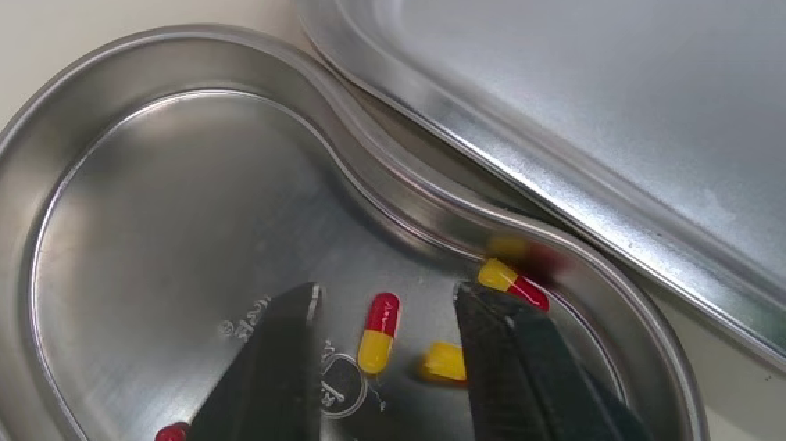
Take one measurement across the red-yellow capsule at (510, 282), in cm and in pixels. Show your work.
Real span ≈ 1.7 cm
Edge pixels: (482, 268), (547, 300)
Apparent span = sqrt((547 - 482)^2 + (300 - 268)^2) = 72 px
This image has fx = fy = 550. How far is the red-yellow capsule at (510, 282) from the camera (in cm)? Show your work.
Distance from the camera = focal length * real span / apparent span = 550 * 1.7 / 72 = 13.0 cm
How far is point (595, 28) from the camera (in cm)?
16.0
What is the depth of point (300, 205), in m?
0.149
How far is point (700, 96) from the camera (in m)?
0.148
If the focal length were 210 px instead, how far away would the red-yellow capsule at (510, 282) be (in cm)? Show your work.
Distance from the camera = focal length * real span / apparent span = 210 * 1.7 / 72 = 5.0 cm
